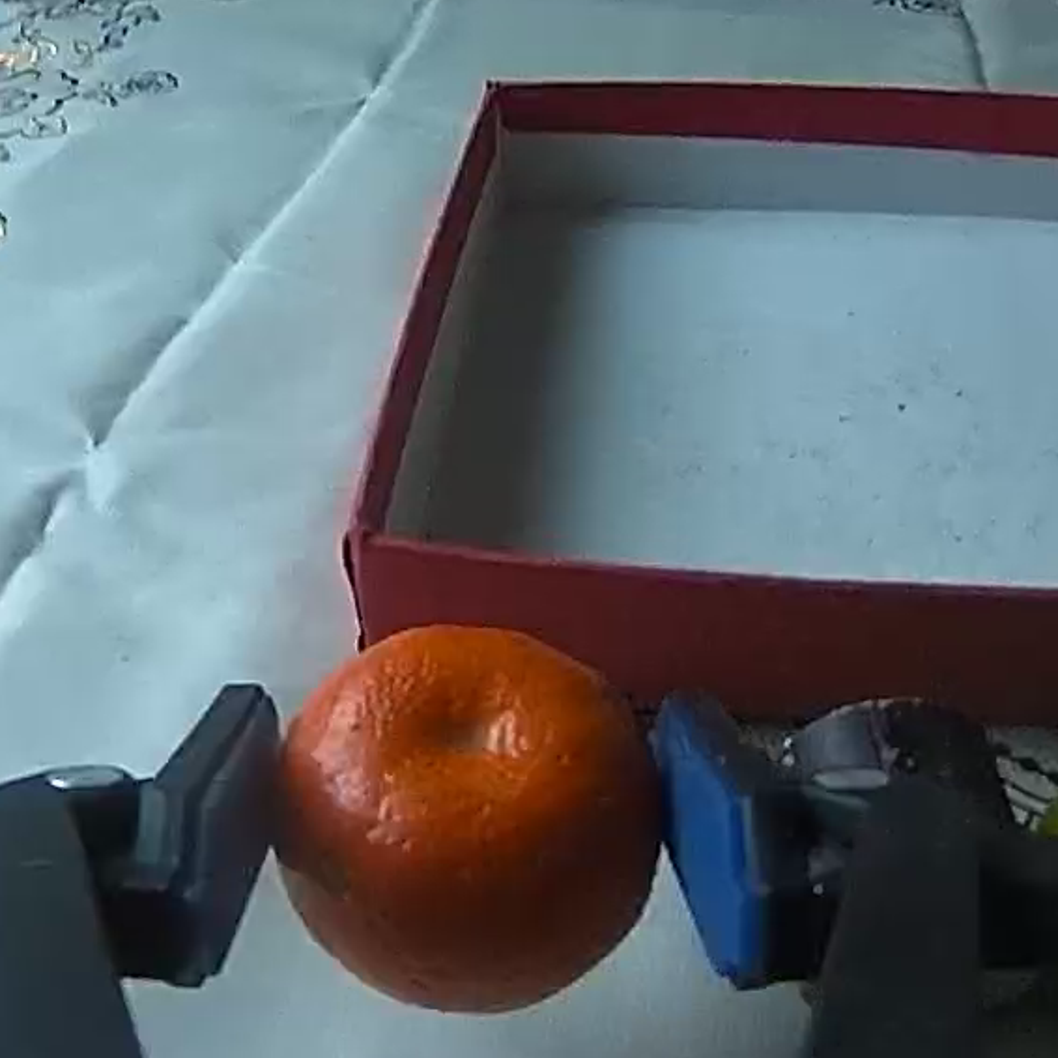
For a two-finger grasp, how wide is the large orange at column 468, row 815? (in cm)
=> 3.6 centimetres
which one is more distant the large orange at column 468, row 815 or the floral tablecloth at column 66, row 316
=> the floral tablecloth
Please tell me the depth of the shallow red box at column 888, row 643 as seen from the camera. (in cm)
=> 20.4 centimetres
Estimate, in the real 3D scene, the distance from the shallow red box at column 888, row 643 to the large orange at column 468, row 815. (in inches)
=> 4.1 inches
